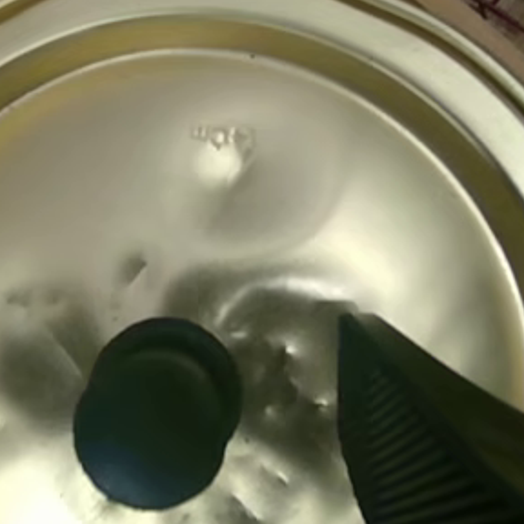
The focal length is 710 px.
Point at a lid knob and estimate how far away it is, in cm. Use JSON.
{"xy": [155, 410], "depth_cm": 10.8}
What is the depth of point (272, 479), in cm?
12.9
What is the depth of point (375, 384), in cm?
9.9
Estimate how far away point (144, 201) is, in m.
0.140
